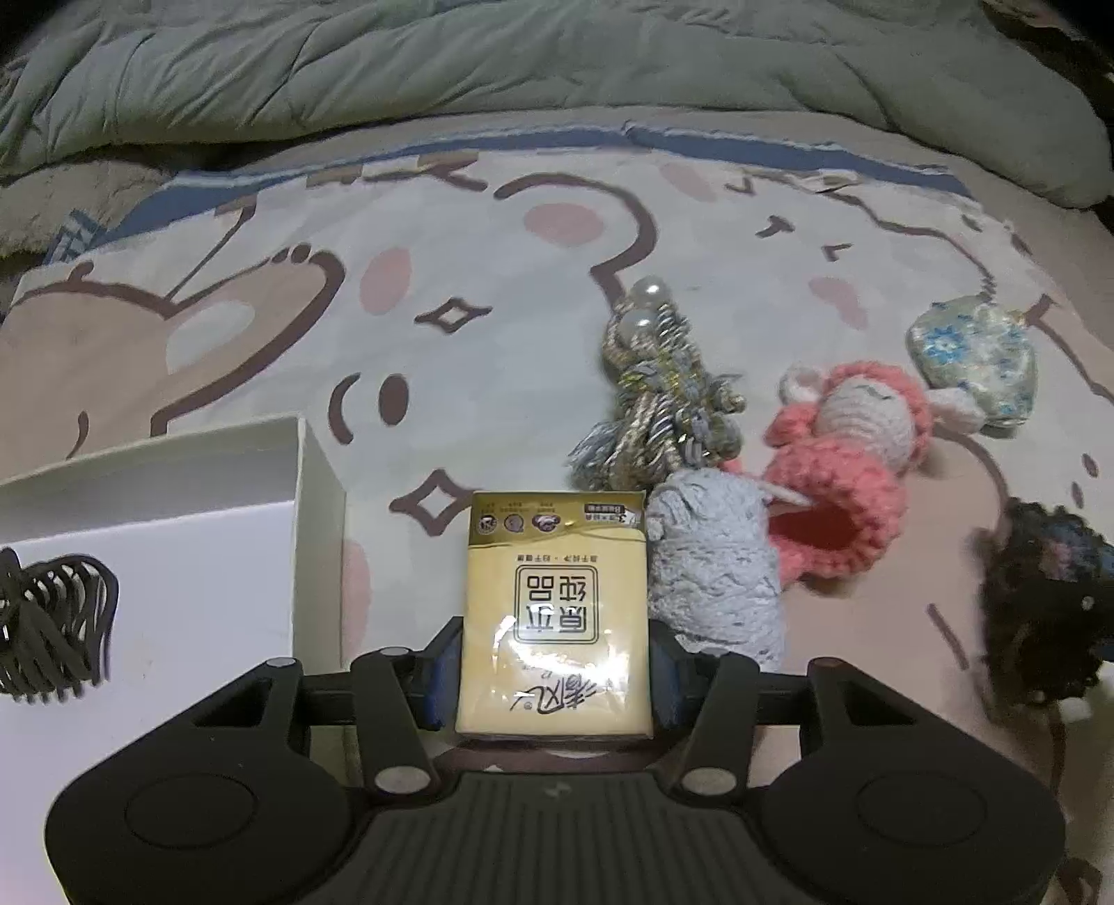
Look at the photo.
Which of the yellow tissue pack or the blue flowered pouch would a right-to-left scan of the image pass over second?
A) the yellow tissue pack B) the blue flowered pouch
A
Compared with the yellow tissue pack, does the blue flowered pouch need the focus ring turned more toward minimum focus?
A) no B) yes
A
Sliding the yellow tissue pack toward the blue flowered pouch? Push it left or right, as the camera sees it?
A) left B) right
B
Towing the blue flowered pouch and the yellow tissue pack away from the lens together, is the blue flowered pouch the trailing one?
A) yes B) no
B
